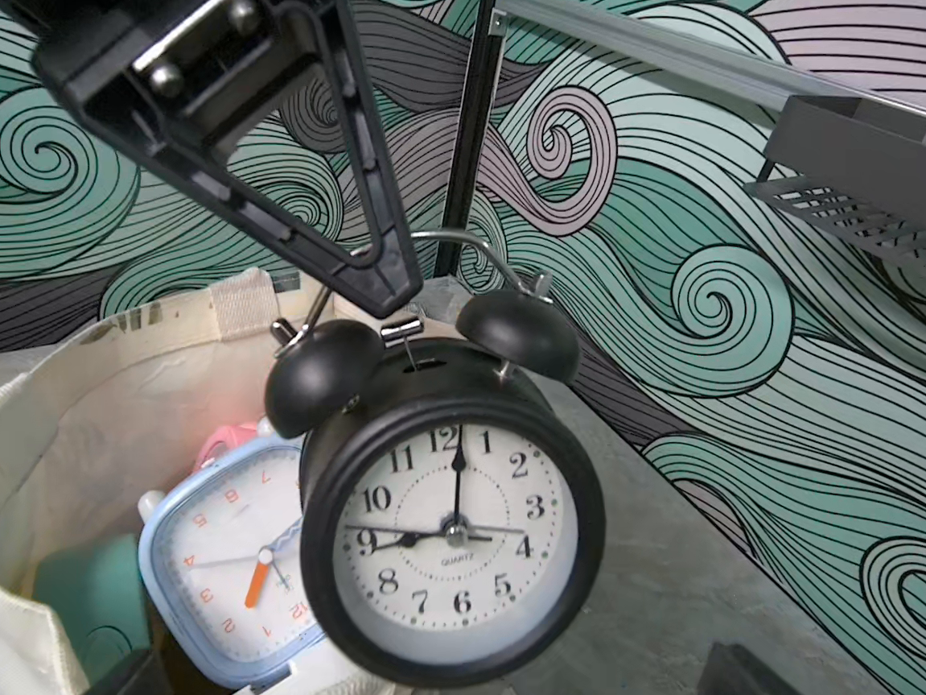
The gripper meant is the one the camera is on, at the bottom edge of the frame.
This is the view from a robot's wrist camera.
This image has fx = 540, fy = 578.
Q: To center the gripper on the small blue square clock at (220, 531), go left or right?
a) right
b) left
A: b
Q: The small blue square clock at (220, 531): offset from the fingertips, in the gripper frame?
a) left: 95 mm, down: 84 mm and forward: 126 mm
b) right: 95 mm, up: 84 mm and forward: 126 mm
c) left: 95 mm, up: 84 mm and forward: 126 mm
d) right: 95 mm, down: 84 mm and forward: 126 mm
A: a
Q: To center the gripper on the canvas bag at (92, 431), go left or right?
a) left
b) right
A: a
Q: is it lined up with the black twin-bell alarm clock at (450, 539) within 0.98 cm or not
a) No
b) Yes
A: a
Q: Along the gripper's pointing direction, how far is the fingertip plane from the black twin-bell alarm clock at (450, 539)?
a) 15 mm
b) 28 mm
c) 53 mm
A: c
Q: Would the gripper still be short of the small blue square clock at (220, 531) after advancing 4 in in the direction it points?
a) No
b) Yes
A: b
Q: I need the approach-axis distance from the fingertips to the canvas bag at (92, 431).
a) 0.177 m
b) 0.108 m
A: a
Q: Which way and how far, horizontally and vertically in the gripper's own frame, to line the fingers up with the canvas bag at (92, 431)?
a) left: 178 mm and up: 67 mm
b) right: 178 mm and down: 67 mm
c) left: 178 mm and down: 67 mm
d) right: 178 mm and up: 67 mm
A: c
